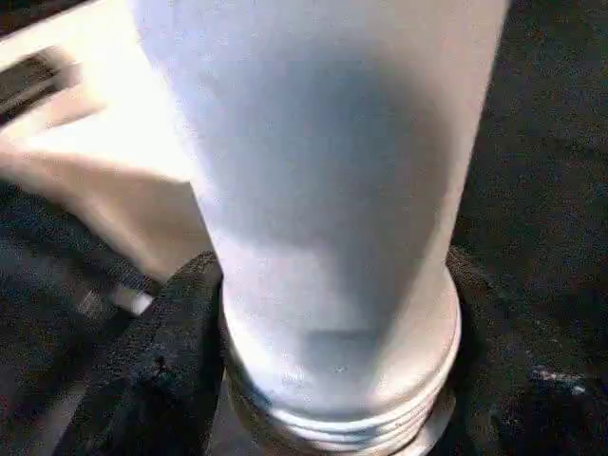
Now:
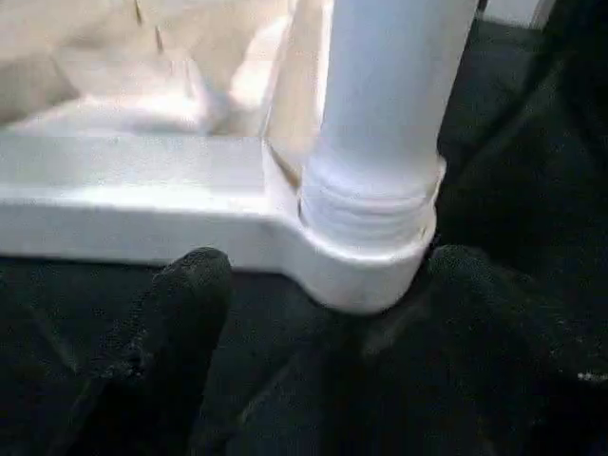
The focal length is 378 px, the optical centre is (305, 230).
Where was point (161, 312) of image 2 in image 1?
on the gripper
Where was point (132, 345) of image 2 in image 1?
on the gripper
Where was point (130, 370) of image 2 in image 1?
on the gripper
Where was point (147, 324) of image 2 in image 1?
on the gripper
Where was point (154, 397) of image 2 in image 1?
on the gripper
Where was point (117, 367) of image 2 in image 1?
on the gripper
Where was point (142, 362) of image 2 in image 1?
on the gripper
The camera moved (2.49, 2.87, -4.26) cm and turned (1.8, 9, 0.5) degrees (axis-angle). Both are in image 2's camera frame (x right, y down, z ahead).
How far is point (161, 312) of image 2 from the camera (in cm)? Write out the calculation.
Match in image 1: it moves with the camera, so can't triangulate
Estimated depth ≈ 7.2 cm
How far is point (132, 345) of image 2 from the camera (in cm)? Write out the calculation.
Match in image 1: it moves with the camera, so can't triangulate
Estimated depth ≈ 6.5 cm
